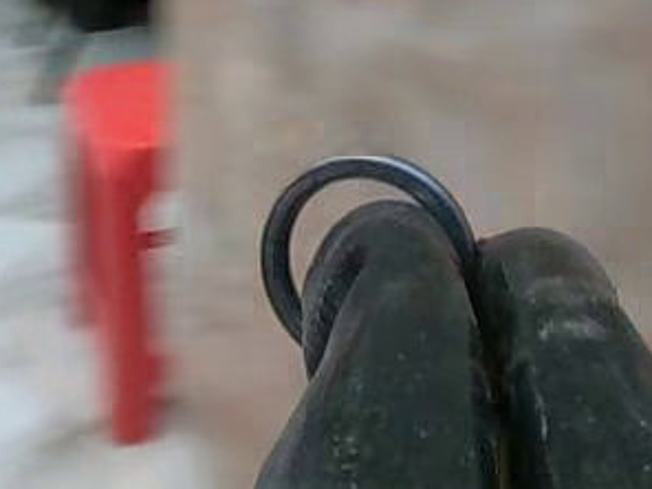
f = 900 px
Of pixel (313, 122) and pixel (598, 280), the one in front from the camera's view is pixel (598, 280).
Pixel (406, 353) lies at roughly 2.6 inches from the camera.
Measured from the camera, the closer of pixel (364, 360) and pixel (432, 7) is pixel (364, 360).
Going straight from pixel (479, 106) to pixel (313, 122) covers 6.6 inches.
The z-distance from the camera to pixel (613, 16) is 9.8 inches.
